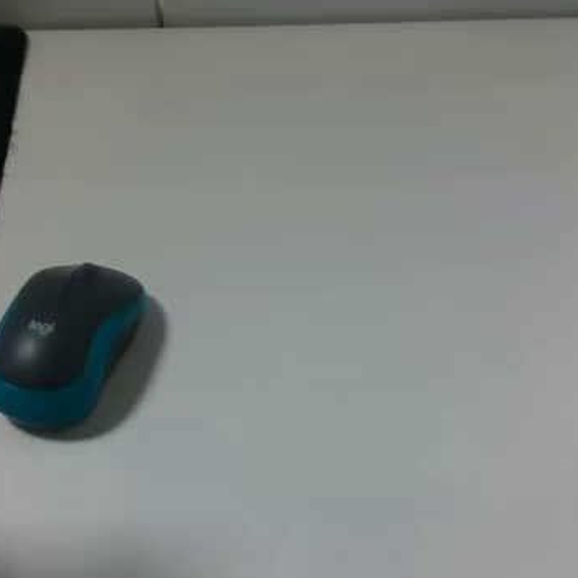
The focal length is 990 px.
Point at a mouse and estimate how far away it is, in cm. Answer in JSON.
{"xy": [65, 345], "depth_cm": 43.0}
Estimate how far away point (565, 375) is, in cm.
44.5
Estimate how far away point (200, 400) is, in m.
0.451
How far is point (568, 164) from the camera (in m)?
0.524
